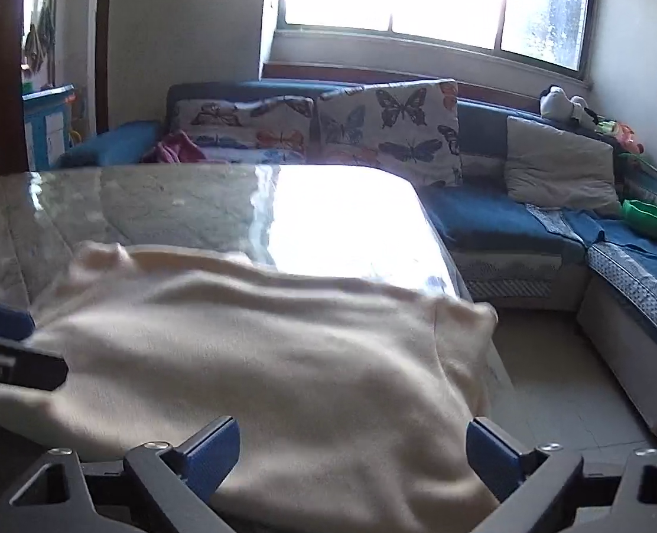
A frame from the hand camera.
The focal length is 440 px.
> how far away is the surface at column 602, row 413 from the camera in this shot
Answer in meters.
About 1.08 metres
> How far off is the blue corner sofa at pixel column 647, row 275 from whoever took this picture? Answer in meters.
About 1.14 metres
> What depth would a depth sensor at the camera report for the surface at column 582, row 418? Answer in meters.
About 1.07 metres
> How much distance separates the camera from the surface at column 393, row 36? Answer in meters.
About 2.41 metres
